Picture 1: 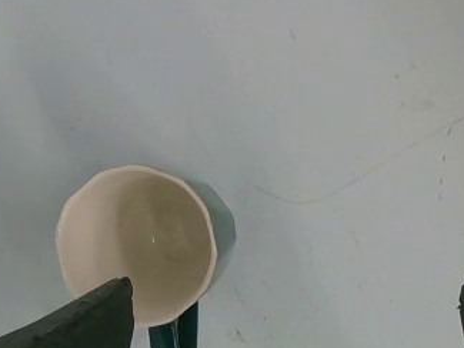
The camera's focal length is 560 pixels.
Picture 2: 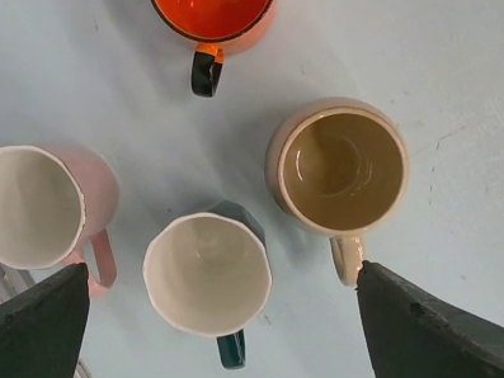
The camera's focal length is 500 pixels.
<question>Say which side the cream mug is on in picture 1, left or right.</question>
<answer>left</answer>
